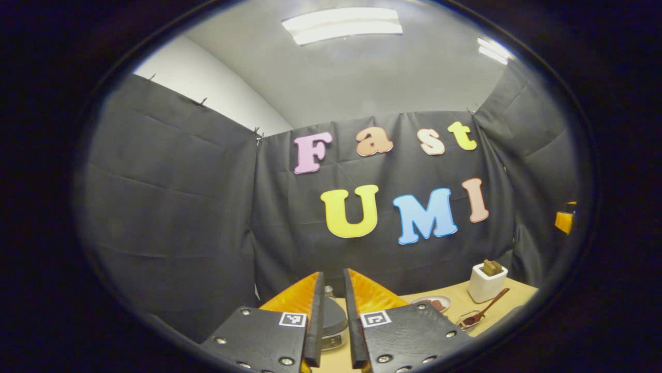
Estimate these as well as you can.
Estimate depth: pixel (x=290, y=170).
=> The camera is 128.4 cm from pixel (x=290, y=170).
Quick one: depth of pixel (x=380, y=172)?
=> It's about 107.7 cm away.
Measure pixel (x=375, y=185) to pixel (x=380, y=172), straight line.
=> It's about 11.2 cm.
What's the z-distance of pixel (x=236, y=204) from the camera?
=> Roughly 108.3 cm.
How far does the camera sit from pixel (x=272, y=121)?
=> It's roughly 278.7 cm from the lens.
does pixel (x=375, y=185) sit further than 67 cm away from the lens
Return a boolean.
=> True
